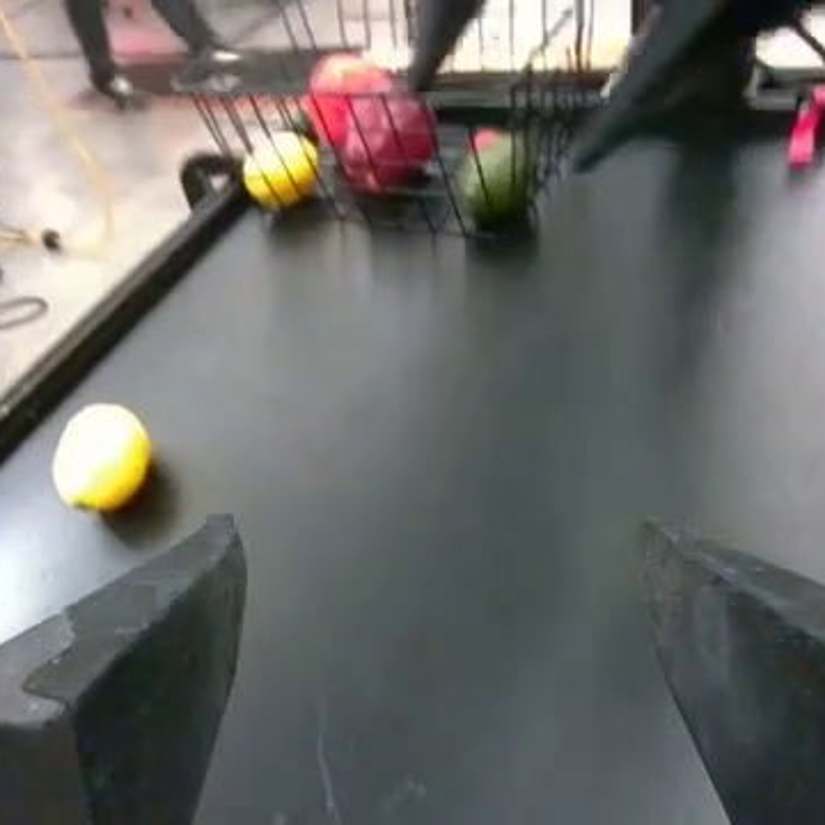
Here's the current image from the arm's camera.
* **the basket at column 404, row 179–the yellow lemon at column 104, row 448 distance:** 339 millimeters
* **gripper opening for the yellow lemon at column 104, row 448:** 53 millimeters
